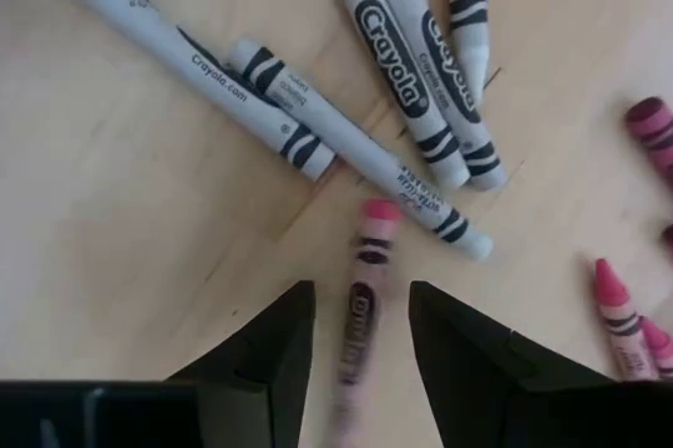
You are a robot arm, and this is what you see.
Wrist camera up/down from the gripper axis toward the pink-red crayon @ (654, 126):
Up.
axial distance tip to the pink-red crayon @ (654, 126):
0.6 inches.
the pink-red crayon @ (654, 126) left-right offset from the jaws:
3.0 inches to the right.
